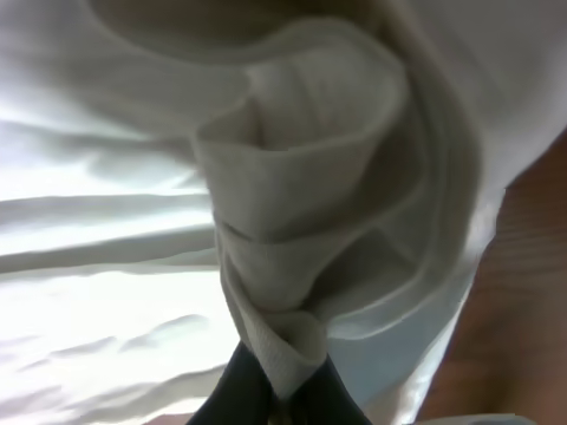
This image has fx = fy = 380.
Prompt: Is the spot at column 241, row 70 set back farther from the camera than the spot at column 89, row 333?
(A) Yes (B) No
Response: (B) No

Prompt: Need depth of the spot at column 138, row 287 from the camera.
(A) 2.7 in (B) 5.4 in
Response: (B) 5.4 in

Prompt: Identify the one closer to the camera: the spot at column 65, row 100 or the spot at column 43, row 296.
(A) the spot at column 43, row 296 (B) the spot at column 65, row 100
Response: (B) the spot at column 65, row 100

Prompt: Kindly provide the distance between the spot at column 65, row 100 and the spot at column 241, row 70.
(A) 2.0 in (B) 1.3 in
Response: (A) 2.0 in

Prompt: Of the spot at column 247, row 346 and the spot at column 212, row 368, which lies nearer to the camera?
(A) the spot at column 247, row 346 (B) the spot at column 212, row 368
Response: (A) the spot at column 247, row 346

